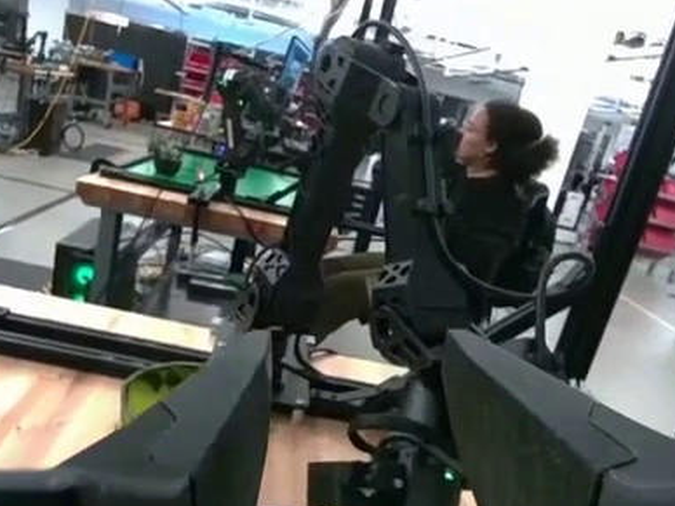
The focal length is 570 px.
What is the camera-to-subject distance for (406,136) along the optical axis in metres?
0.465

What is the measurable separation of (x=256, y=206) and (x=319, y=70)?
119.9 cm

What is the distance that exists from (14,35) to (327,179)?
5448 millimetres

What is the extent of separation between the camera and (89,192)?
1.566 m

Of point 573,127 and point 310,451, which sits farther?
point 573,127

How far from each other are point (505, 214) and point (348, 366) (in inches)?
47.96

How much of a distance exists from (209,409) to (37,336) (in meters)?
0.693

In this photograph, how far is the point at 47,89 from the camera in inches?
200.17

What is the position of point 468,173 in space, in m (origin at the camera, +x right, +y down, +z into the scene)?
(0.425, -0.260, 1.855)

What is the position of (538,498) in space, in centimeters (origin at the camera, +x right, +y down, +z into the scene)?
(2.6, 3.1, 7.2)

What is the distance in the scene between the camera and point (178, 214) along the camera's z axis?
160.3cm

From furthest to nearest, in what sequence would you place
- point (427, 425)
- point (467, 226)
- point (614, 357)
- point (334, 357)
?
point (614, 357) → point (467, 226) → point (334, 357) → point (427, 425)

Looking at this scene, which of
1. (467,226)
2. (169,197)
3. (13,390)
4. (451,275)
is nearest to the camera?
(451,275)

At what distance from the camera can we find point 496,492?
83mm

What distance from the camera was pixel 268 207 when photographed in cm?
172.4

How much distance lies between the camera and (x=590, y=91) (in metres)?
4.736

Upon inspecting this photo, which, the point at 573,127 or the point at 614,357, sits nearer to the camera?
the point at 614,357

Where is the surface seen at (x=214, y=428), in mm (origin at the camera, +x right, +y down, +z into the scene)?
(-14, 21, 65)

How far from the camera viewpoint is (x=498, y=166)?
1821 millimetres

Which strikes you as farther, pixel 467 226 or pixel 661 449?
pixel 467 226

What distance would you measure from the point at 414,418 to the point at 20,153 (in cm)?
557.7

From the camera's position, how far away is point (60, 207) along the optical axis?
3.925 metres

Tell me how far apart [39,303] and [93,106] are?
495.1cm
